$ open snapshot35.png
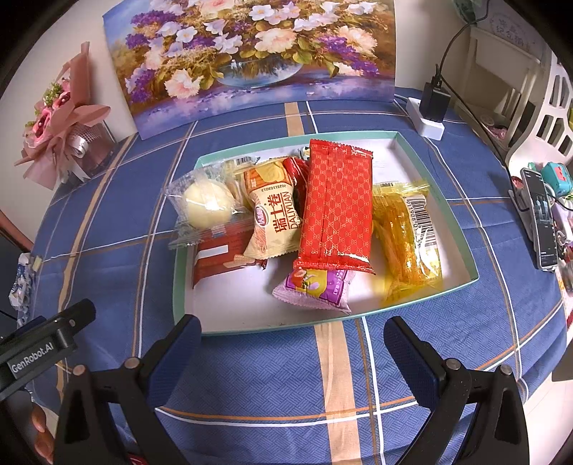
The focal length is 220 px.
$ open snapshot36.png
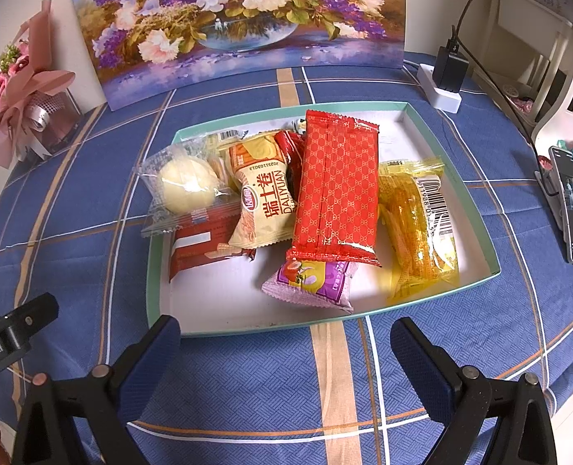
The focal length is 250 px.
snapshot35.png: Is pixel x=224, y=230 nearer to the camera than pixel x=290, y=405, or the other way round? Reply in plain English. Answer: Between pixel x=290, y=405 and pixel x=224, y=230, the one closer to the camera is pixel x=290, y=405.
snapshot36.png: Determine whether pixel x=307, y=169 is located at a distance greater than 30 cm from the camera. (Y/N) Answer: N
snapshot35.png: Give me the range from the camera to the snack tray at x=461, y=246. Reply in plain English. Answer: The photo places the snack tray at x=461, y=246 at a depth of 18.1 cm.
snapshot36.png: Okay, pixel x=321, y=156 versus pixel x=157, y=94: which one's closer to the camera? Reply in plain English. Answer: Of pixel x=321, y=156 and pixel x=157, y=94, the lower depth value goes to pixel x=321, y=156.
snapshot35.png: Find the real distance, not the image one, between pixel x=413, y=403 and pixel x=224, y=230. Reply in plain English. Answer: The 3D distance between pixel x=413, y=403 and pixel x=224, y=230 comes to 24.5 cm.
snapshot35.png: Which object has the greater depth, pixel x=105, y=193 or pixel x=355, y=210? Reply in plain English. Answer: Depth comparison of pixel x=105, y=193 and pixel x=355, y=210: the farther is pixel x=105, y=193.
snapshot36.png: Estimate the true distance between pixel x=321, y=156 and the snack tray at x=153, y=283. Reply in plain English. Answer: As the crow flies, pixel x=321, y=156 to the snack tray at x=153, y=283 is 16.5 cm.
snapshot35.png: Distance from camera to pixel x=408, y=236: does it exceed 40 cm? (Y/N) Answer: N
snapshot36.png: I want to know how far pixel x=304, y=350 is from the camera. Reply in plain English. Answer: Judging by eye, pixel x=304, y=350 is 17.6 cm from the camera.
